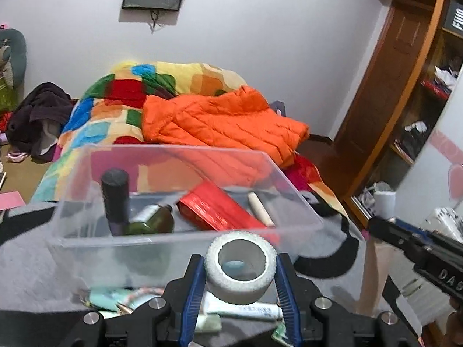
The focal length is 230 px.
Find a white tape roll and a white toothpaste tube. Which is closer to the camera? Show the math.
White tape roll: at (239, 258), depth ≈ 13.3 cm
White toothpaste tube: at (268, 312), depth ≈ 19.5 cm
Comparison: 13.3 < 19.5
Answer: white tape roll
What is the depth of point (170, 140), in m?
0.53
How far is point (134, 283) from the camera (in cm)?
18.4
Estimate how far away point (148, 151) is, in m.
0.26
